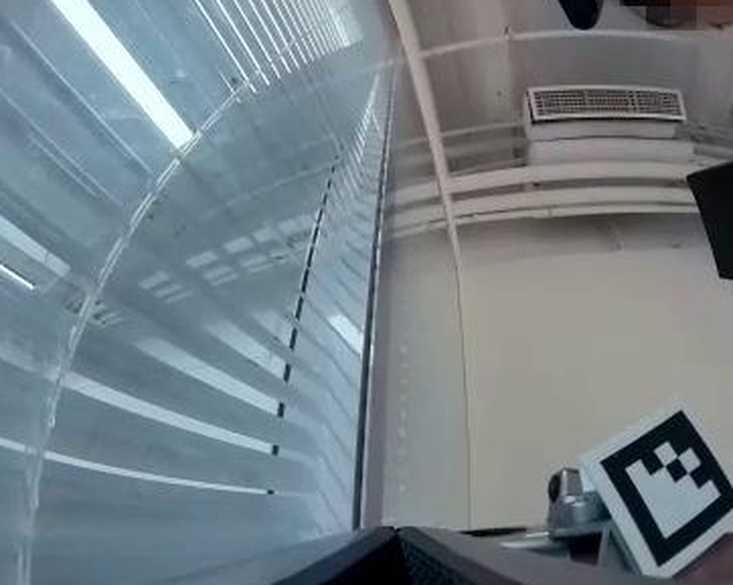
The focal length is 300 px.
### From where the camera stands, is the surface at 594,154 or the surface at 578,486 closer? Answer in JSON.
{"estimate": "surface at 578,486"}

### the surface at 462,86 vs the surface at 638,175, which is further away
Answer in JSON.
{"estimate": "surface at 462,86"}

### The surface at 578,486 and the surface at 610,183: distance in metres? Answer in JSON.
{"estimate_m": 2.17}

### Please compute the straight-line distance between the surface at 620,118 and the surface at 638,175. (in metres) Answer in JSON.
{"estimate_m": 0.38}

